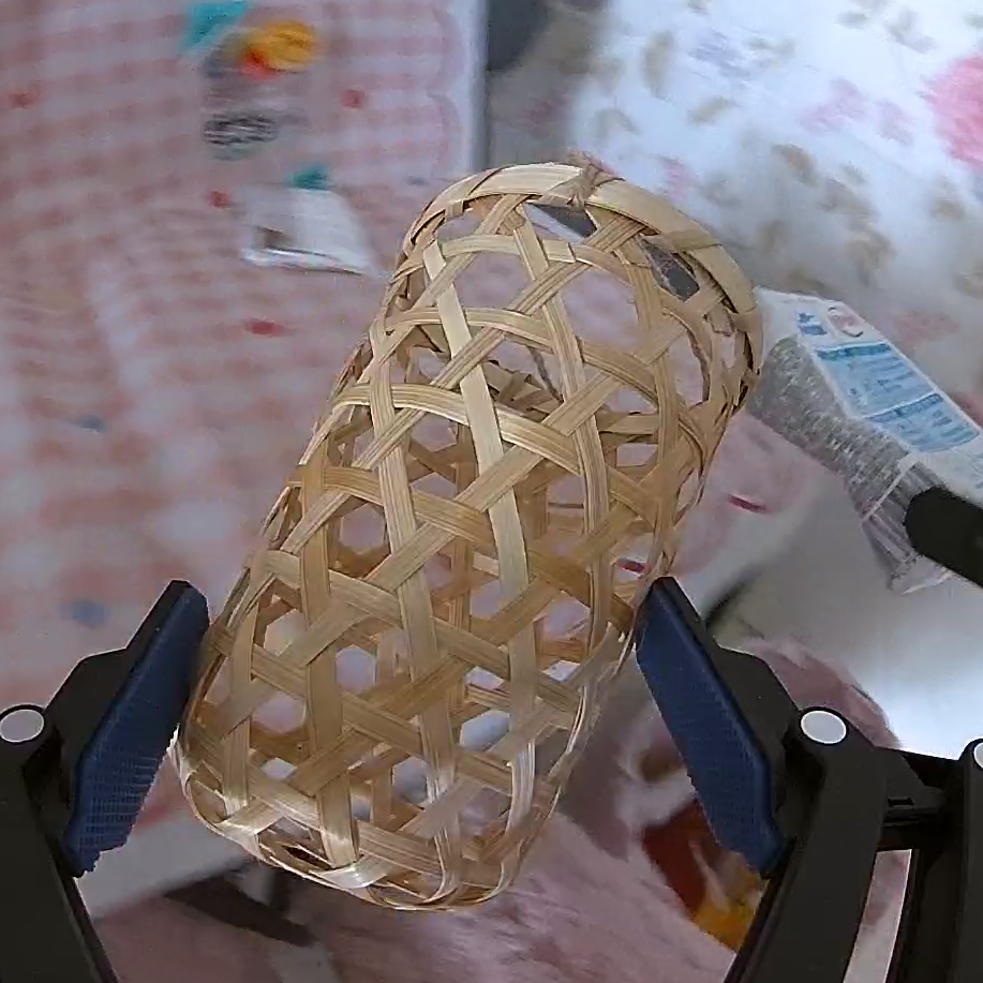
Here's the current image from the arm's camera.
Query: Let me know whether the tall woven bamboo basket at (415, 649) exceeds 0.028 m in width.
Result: yep
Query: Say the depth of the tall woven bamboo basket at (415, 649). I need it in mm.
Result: 91 mm
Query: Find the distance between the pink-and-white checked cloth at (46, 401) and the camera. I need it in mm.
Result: 231 mm
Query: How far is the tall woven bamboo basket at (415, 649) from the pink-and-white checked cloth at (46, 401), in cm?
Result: 20.6 cm
